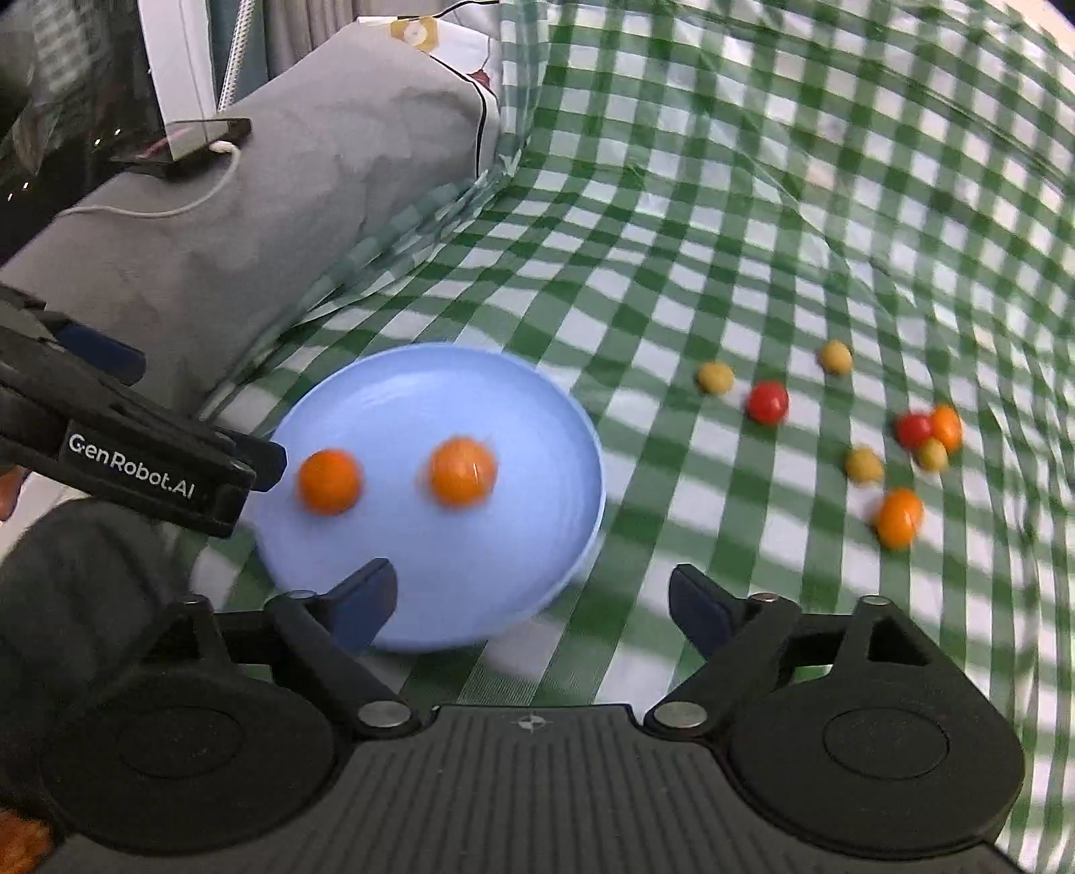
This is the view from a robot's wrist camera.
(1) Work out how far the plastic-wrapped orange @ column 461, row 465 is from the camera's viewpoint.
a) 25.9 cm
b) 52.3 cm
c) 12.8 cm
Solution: a) 25.9 cm
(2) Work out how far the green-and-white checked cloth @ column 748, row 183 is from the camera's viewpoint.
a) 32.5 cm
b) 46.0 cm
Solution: b) 46.0 cm
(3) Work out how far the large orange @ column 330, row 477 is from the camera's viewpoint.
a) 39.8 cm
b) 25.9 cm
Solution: b) 25.9 cm
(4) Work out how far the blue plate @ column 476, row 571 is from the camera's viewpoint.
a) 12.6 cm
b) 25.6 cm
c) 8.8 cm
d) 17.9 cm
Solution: b) 25.6 cm
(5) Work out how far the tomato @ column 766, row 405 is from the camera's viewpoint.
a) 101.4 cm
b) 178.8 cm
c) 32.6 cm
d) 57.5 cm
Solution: c) 32.6 cm
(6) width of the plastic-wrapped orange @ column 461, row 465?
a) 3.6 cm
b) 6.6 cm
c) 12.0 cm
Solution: a) 3.6 cm
